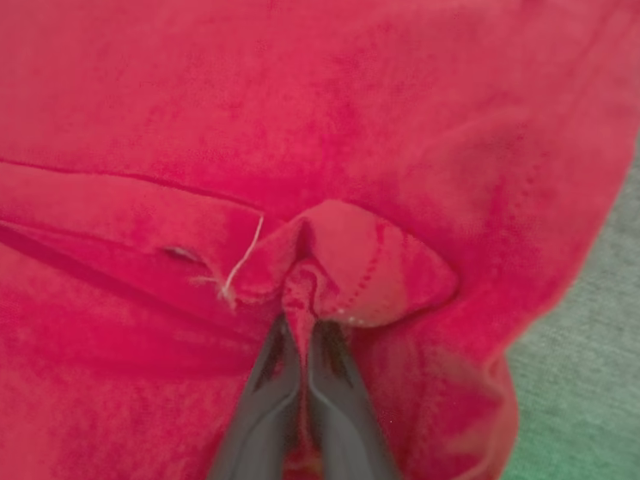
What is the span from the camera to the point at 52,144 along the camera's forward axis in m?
0.120

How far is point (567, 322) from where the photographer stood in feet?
0.305

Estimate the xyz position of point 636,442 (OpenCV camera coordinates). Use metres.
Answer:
(0.064, 0.041, 0.086)

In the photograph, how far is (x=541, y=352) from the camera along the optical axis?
92 mm

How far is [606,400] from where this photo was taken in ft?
0.291

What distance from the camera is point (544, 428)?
0.089 metres

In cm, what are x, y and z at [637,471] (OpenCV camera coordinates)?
(6.4, 4.6, 8.5)

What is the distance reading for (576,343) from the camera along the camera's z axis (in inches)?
3.61

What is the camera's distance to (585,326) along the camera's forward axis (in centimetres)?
9.3

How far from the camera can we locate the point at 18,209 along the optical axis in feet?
0.372

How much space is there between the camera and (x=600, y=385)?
90mm
